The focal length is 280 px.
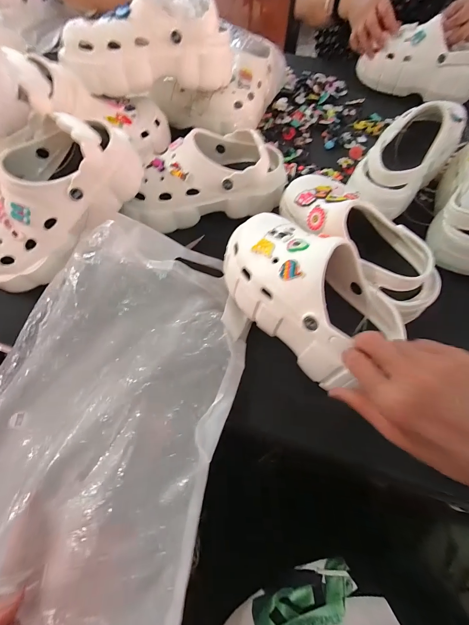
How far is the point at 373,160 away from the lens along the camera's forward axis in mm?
415

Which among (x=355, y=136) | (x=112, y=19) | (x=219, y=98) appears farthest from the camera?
(x=355, y=136)

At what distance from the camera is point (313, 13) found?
0.764 m

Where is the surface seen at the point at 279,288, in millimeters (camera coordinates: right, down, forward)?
(49, -26, 300)

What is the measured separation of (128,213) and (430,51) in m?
0.726

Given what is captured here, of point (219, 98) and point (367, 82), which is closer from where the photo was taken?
point (219, 98)

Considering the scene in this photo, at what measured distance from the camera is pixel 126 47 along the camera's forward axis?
0.419 m

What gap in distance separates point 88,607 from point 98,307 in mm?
276

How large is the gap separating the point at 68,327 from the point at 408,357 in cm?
34.5

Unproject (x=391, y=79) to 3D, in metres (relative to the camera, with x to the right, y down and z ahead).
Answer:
(0.362, -0.538, 0.647)

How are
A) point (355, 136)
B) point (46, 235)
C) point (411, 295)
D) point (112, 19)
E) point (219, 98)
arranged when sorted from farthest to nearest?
1. point (355, 136)
2. point (219, 98)
3. point (112, 19)
4. point (46, 235)
5. point (411, 295)

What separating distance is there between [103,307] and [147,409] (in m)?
0.149

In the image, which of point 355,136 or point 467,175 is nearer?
point 467,175

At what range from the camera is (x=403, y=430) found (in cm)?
19.1

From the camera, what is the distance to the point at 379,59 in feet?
2.103

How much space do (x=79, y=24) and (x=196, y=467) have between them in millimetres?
614

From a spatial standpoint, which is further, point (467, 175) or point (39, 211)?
point (467, 175)

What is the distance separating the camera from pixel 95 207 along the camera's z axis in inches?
14.51

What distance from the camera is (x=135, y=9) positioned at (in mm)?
401

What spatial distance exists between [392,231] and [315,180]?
0.415 ft

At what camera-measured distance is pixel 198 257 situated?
397mm

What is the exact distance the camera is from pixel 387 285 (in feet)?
1.006

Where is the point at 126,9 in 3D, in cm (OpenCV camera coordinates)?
(-15.7, -44.1, 40.8)
